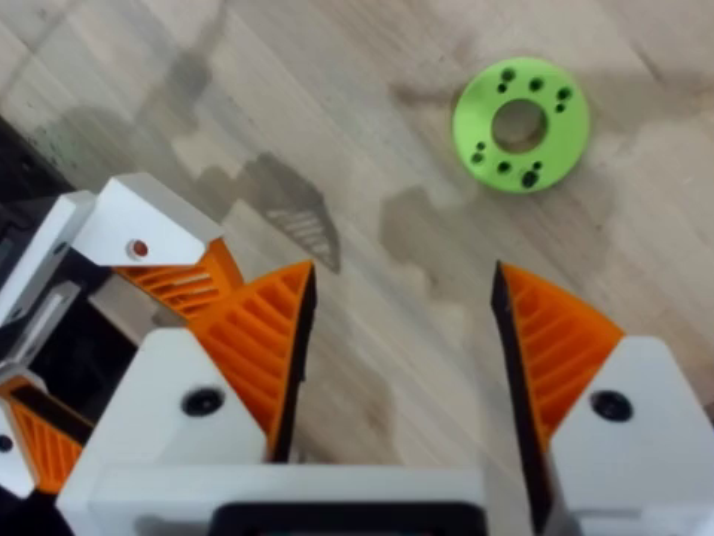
* **closer to viewer pixel (380, 405) vs pixel (338, 90):** pixel (338, 90)
* **Distance (pixel (539, 116), pixel (635, 282)) (centimetres):** 14.3
* **depth to pixel (539, 116) (centimetres):** 36.8
* **camera depth of pixel (372, 356) (centimetres):** 45.2
* **range to pixel (635, 282) (centimetres):** 39.1
* **depth at pixel (128, 39) (centimetres):** 40.7
